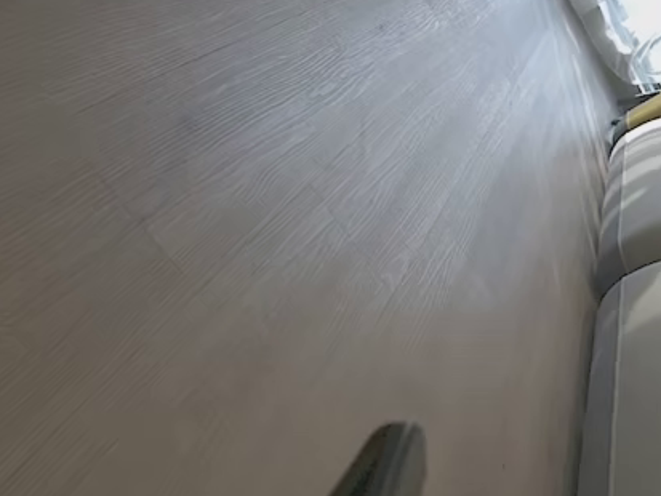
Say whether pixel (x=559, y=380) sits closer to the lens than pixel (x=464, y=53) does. yes
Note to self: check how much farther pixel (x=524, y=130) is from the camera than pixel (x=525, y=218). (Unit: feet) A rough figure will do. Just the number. 1
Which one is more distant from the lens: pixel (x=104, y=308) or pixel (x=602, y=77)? pixel (x=602, y=77)
